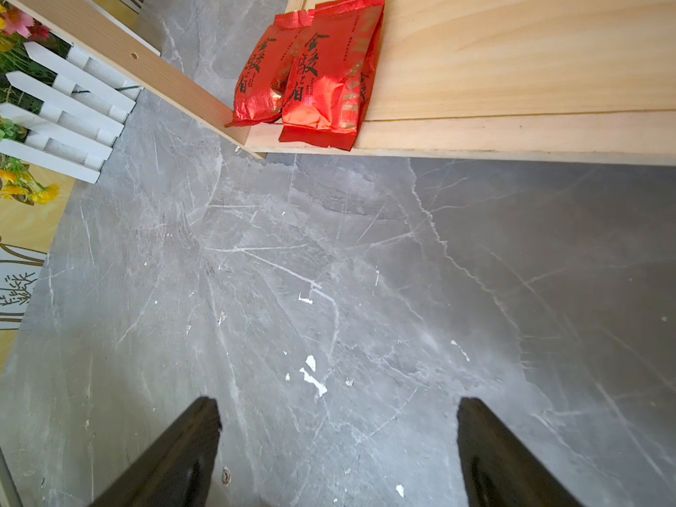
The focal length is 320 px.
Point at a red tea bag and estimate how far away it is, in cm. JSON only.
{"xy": [266, 72], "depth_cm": 23.7}
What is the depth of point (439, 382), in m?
0.173
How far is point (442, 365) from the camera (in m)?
0.174
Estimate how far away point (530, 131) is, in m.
0.158
